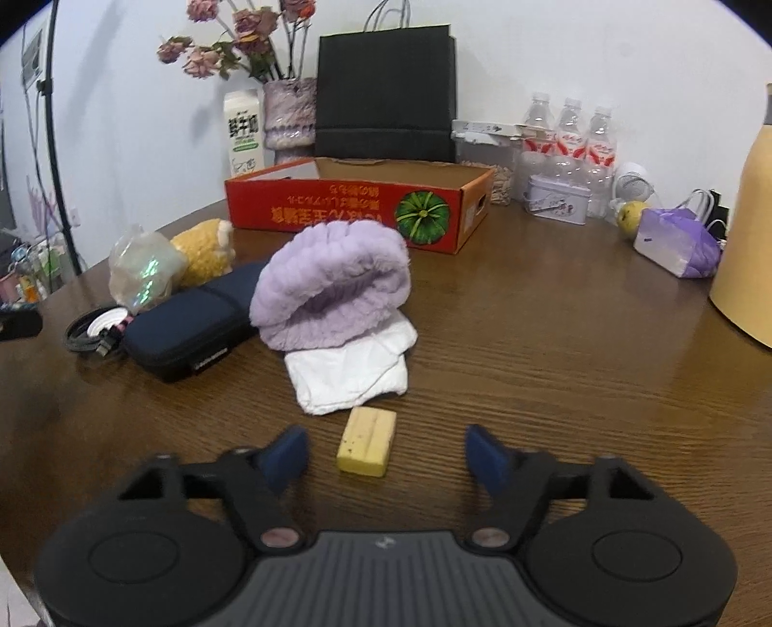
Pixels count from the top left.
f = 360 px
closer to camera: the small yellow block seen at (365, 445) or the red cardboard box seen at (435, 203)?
The small yellow block, by the look of it.
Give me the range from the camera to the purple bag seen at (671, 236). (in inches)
It's about 13.9 in away.
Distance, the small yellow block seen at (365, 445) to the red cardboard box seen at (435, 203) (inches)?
About 10.4 in.
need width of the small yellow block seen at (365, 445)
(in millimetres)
That'd be about 22 mm.
